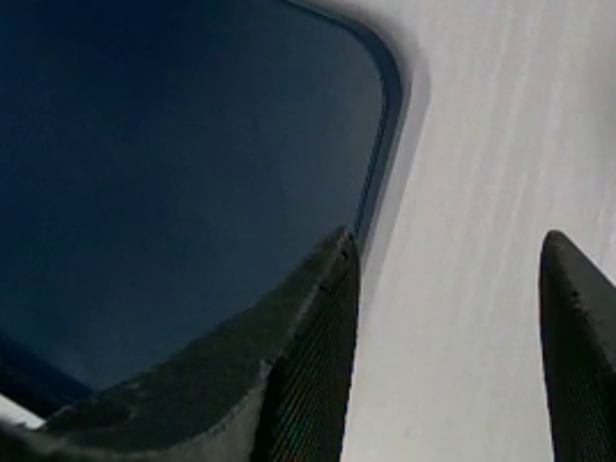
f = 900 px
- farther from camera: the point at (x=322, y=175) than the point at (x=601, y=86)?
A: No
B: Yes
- B
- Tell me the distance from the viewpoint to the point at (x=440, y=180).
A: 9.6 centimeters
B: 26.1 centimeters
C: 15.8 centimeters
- B
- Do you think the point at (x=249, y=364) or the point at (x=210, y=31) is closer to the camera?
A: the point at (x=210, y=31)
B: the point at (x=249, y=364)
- B
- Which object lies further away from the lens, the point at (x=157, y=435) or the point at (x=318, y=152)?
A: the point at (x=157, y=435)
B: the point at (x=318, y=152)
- B
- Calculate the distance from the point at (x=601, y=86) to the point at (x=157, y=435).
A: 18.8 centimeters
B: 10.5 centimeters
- A
